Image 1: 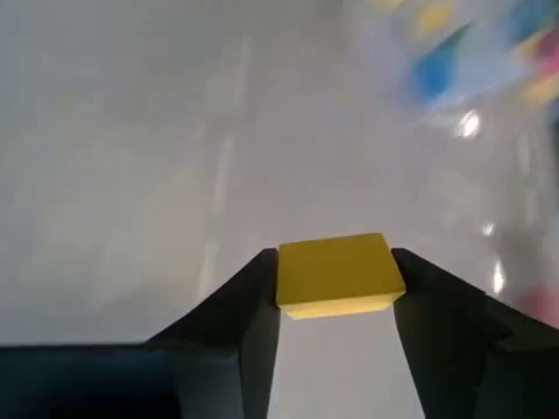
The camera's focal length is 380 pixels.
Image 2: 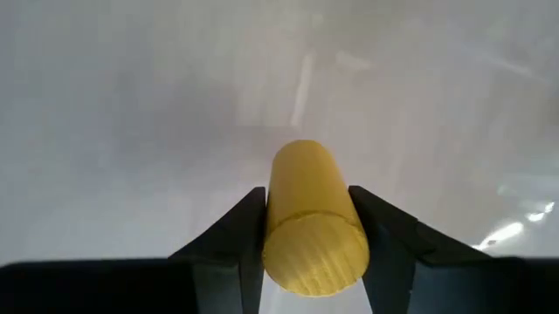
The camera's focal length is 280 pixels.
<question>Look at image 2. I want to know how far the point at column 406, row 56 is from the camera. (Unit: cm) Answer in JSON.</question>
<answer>{"result_cm": 18.3}</answer>
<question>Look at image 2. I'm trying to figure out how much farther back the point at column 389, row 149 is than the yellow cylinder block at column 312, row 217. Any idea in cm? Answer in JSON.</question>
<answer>{"result_cm": 10.9}</answer>
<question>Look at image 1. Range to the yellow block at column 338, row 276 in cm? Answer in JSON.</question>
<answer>{"result_cm": 9.3}</answer>
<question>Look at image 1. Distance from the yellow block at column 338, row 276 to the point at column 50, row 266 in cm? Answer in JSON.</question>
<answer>{"result_cm": 12.7}</answer>
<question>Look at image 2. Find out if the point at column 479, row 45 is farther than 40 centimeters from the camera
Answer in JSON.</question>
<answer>{"result": false}</answer>
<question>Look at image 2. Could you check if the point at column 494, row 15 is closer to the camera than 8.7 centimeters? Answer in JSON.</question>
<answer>{"result": false}</answer>
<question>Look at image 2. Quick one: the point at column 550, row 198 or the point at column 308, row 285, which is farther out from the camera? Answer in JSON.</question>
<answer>{"result": "point at column 550, row 198"}</answer>
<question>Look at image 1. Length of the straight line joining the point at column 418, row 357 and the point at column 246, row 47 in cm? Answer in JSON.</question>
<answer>{"result_cm": 21.2}</answer>
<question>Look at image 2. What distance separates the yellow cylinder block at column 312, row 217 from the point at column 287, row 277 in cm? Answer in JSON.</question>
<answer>{"result_cm": 2.1}</answer>
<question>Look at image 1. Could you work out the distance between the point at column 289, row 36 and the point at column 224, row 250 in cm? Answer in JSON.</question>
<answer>{"result_cm": 15.7}</answer>
